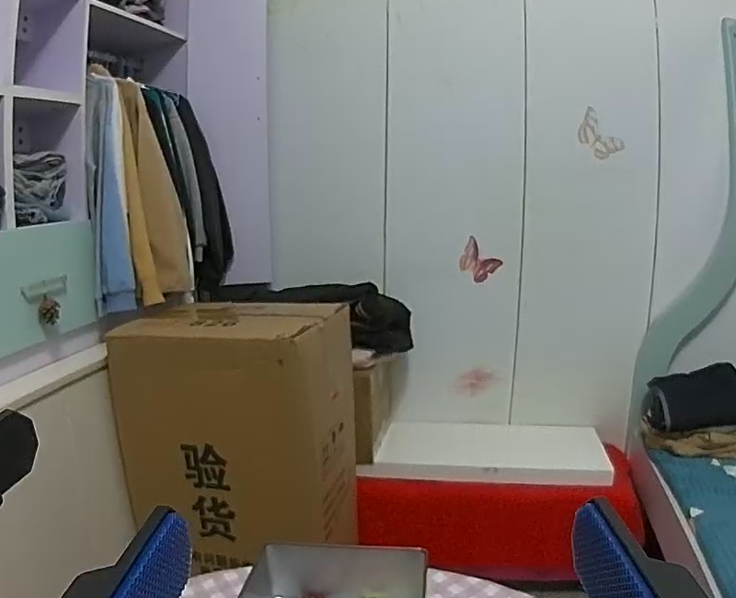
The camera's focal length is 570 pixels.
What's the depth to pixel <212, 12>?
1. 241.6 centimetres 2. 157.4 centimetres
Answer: 2
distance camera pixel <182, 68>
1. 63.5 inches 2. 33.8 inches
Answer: 1
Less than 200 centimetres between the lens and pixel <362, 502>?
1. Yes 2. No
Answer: 1
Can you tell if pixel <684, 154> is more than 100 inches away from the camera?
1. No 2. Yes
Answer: 1
